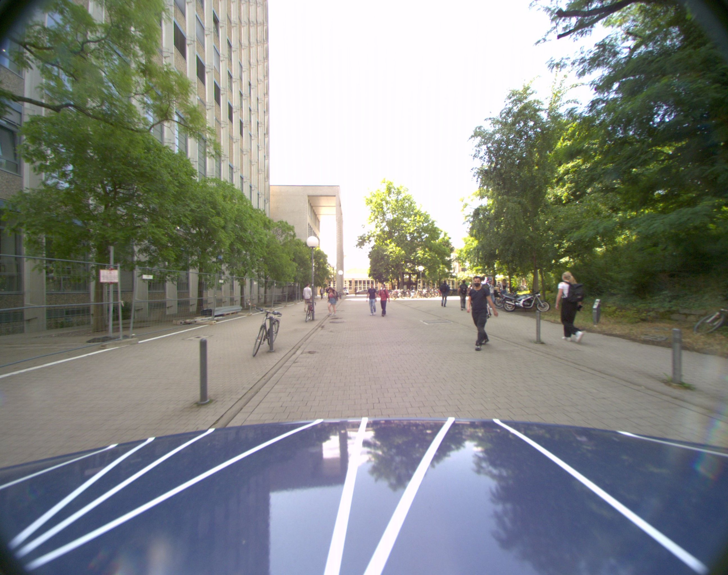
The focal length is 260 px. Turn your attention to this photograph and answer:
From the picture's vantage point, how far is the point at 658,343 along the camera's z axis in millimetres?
6198

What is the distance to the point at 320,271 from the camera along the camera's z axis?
35.2m

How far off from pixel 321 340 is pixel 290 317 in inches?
254

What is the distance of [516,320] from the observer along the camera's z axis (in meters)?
10.9

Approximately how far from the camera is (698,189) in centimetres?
667

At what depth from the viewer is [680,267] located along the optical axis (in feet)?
26.2

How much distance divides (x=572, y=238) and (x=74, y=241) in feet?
49.0

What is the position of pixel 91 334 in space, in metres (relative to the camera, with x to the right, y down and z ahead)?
(-8.97, 1.44, 8.37)

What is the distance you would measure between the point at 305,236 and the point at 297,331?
35.8m

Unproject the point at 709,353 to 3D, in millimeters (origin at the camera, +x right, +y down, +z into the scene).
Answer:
(7118, 1312, 5289)

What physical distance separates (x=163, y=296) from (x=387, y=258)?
29.0m

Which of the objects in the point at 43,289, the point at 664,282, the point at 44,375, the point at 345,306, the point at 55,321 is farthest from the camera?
the point at 345,306

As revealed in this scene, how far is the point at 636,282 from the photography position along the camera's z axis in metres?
8.50

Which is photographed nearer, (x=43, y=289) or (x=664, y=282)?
(x=664, y=282)

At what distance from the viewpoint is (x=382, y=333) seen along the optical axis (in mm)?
9326

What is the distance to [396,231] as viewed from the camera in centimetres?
4287

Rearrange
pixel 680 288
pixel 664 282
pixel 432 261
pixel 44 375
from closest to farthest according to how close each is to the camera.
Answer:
pixel 44 375 → pixel 664 282 → pixel 680 288 → pixel 432 261

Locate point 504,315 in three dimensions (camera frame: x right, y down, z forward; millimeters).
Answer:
(6805, 1217, 12535)

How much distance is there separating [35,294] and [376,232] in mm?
38280

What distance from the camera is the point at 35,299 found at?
1092 centimetres

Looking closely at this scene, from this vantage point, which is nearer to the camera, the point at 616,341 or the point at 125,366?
the point at 125,366

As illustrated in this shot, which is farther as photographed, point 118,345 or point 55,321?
point 55,321

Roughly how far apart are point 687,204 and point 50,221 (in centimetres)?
1987
